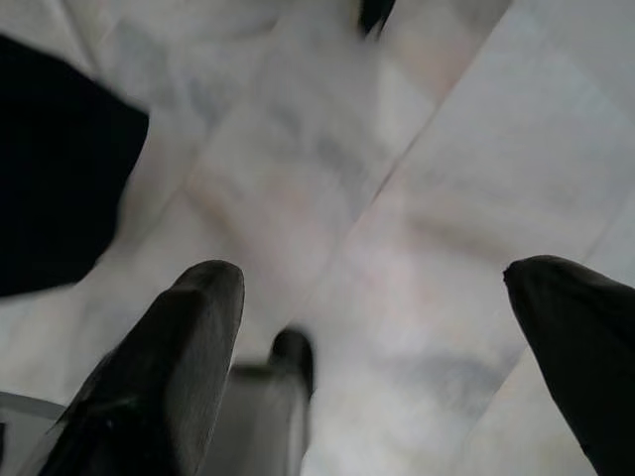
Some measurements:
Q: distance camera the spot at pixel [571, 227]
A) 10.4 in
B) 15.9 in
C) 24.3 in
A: C
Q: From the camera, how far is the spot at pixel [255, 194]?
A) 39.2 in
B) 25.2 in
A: B
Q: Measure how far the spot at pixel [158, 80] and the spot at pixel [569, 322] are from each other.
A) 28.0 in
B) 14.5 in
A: A
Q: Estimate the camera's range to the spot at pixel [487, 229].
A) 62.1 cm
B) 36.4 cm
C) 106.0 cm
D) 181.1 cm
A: A
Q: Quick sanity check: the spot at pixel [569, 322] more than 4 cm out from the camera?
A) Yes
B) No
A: A
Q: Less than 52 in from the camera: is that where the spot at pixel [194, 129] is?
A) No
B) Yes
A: B
